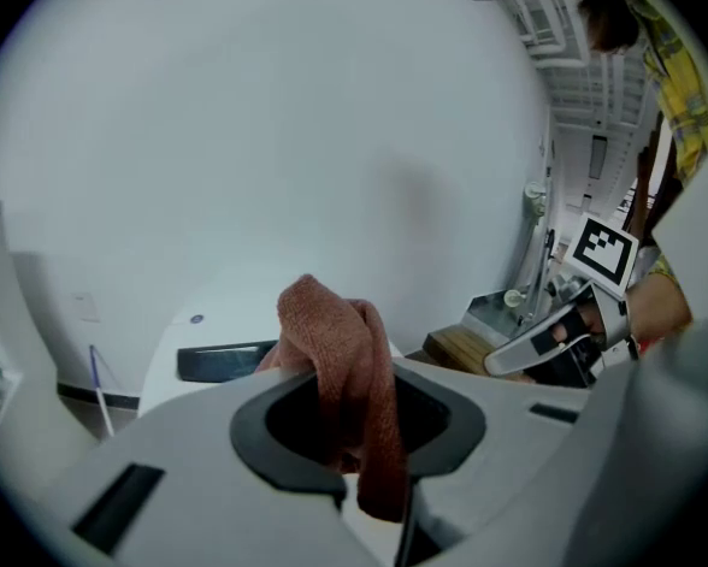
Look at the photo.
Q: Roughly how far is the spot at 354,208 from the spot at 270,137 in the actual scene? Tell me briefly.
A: About 24.2 cm.
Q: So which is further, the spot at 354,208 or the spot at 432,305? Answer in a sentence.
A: It would be the spot at 432,305.
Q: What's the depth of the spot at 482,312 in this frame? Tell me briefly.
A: Looks like 105.8 cm.
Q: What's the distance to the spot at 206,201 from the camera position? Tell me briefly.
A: Estimated at 26.4 cm.
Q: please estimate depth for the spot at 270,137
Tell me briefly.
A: Approximately 26.7 cm.
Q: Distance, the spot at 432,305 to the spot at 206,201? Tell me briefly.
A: 86.3 cm
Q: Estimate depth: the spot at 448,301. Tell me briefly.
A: 85.6 cm.
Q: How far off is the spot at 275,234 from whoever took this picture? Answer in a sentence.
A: The depth is 35.7 cm.
